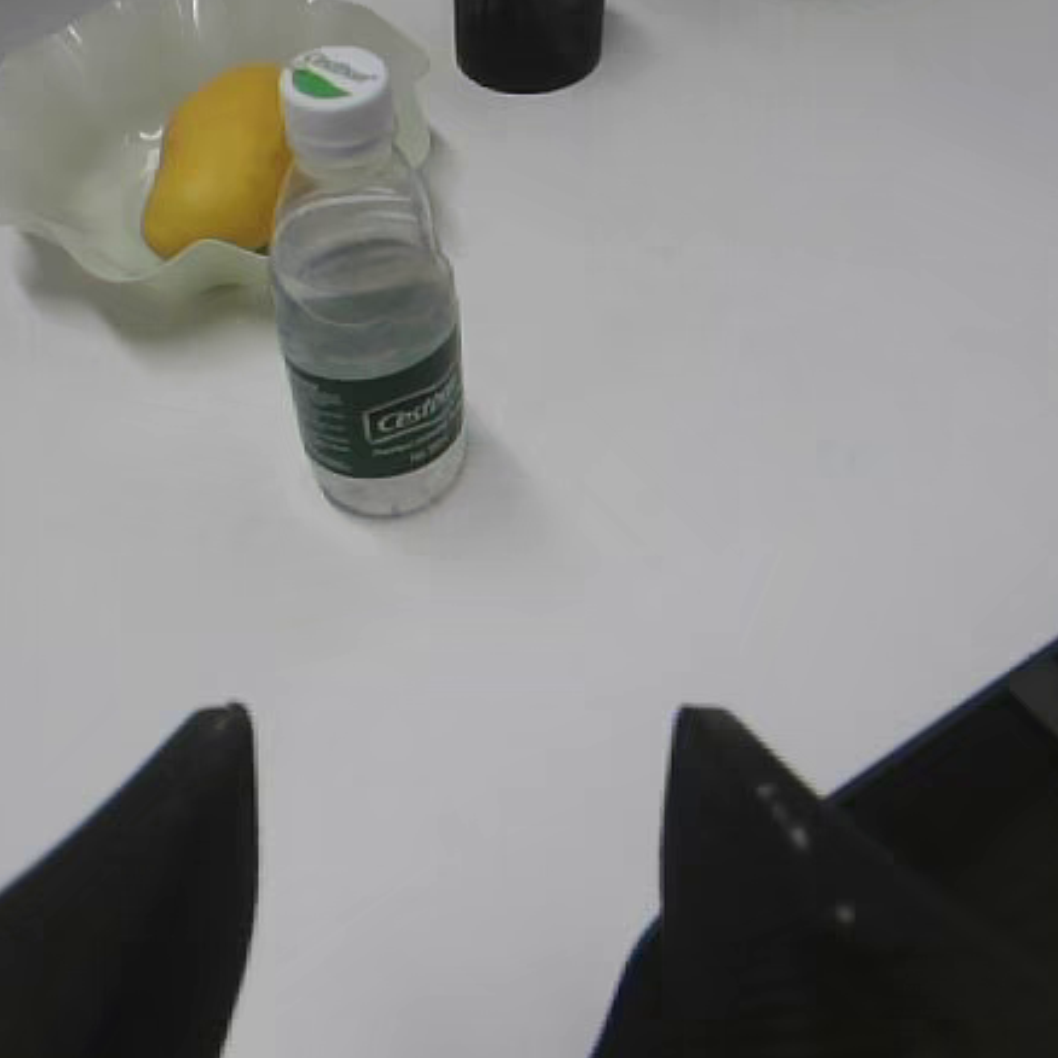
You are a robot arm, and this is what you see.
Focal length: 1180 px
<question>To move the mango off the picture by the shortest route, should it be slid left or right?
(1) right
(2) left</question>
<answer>(2)</answer>
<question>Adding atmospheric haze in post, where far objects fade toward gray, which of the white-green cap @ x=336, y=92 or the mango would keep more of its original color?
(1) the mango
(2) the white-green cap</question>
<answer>(2)</answer>
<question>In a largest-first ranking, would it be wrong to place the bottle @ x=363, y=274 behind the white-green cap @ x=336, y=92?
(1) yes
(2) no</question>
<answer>(1)</answer>
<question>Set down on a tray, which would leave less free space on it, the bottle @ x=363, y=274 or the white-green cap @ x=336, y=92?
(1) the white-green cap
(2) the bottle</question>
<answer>(2)</answer>
